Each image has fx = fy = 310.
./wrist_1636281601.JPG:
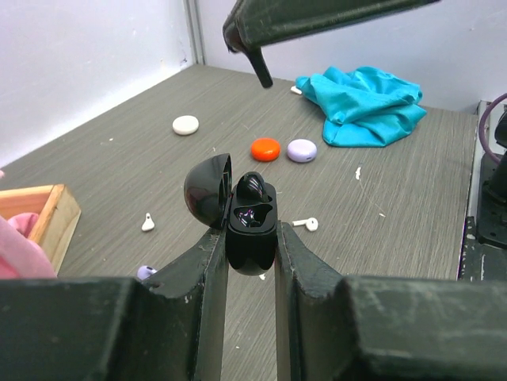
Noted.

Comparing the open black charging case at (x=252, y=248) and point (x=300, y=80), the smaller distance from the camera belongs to the open black charging case at (x=252, y=248).
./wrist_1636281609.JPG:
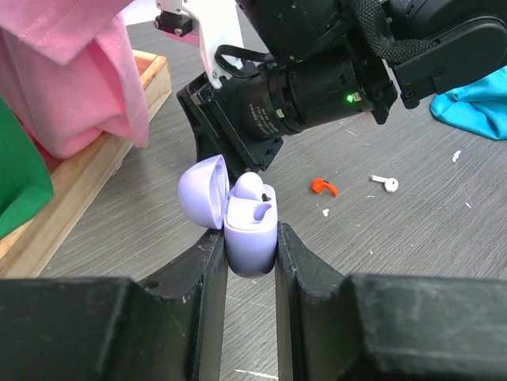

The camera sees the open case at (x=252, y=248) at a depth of 11.0 centimeters.
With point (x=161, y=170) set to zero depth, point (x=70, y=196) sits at -7.4 centimeters.
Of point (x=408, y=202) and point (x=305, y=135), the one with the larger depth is point (x=305, y=135).
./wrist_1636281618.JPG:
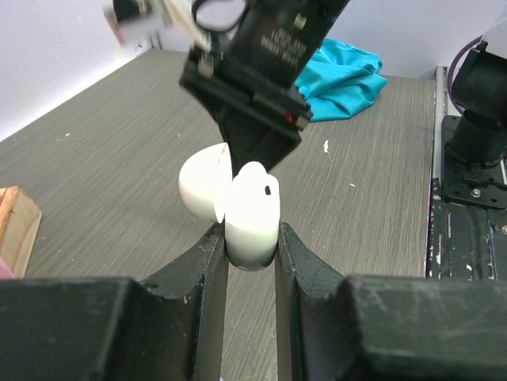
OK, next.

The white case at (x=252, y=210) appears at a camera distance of 11.1 centimeters.
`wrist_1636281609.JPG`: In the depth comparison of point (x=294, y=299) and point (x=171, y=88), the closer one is point (x=294, y=299).
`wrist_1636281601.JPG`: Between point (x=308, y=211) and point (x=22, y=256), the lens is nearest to point (x=22, y=256).
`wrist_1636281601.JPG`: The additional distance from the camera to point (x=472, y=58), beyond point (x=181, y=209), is 14.7 centimeters.
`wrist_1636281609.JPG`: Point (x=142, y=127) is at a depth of 26.5 centimeters.
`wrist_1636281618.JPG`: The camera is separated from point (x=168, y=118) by 57.3 centimeters.
